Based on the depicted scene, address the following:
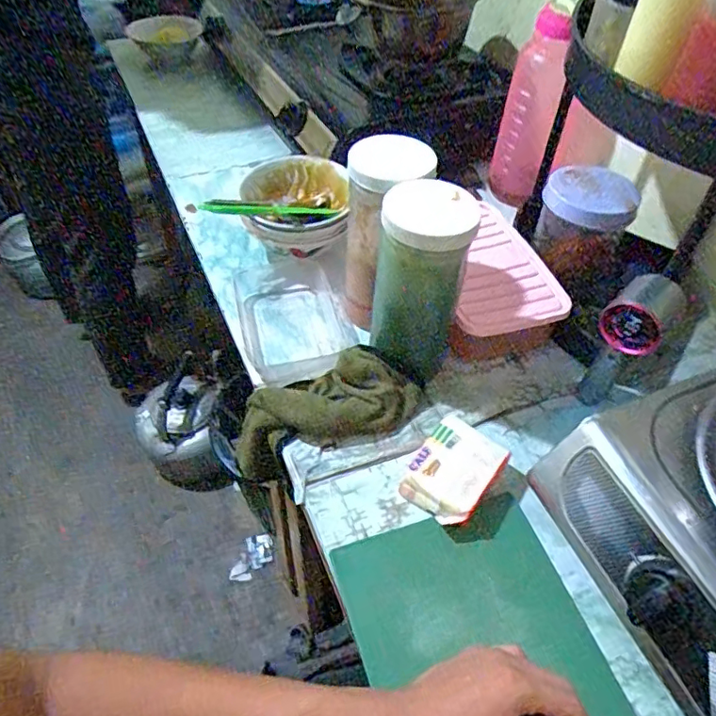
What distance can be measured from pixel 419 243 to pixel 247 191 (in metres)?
0.394

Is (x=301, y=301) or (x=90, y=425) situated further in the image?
(x=90, y=425)

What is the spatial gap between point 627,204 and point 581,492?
358mm

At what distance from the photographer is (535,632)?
46.8cm

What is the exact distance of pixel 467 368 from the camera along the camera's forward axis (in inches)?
24.15

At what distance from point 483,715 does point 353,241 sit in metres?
0.463

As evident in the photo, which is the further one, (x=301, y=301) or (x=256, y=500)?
(x=256, y=500)

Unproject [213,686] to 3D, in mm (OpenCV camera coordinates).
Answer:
(-99, 224, 375)

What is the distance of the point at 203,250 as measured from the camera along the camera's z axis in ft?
2.610

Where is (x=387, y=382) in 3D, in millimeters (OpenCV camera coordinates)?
(32, 26, 589)

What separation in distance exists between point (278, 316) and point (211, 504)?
2.444 ft

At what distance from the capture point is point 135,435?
1.273 m

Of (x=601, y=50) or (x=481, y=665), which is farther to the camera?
(x=601, y=50)

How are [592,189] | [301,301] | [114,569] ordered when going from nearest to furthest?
[592,189] < [301,301] < [114,569]

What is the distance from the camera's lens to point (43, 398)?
123.5 cm

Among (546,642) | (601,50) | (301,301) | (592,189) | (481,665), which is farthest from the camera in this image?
(301,301)

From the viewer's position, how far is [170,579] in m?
1.224

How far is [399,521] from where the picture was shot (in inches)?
20.42

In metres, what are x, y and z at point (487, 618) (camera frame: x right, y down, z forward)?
(0.113, 0.226, 0.477)

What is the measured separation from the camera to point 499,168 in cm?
88.3

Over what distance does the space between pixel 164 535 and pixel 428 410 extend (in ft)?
3.007

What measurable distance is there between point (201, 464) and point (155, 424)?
5.88 inches

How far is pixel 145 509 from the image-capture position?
1274 mm
